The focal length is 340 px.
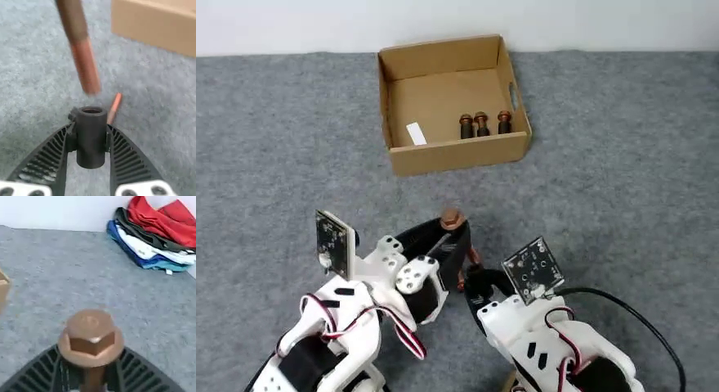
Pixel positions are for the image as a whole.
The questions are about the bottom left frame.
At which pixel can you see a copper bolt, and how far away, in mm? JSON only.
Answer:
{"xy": [90, 338], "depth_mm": 105}

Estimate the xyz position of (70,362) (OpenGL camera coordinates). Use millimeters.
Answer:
(-9, -22, -109)

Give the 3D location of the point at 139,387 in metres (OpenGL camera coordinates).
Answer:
(0.012, -0.026, -0.096)

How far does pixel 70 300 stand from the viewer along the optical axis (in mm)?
385

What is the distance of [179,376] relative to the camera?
41.1 centimetres

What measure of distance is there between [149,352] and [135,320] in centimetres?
4.7

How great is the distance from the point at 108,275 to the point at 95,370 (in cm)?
35.7

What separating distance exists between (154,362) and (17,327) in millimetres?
172

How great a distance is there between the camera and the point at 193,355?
454 millimetres

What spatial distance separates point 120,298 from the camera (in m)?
0.44

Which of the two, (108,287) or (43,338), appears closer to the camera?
(43,338)

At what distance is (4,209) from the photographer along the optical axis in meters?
0.52

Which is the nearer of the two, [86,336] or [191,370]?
[86,336]

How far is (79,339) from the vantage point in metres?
0.11

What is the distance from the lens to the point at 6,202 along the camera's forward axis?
0.51 meters

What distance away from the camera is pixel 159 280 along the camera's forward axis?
1.742 feet

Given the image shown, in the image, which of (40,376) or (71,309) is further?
(71,309)
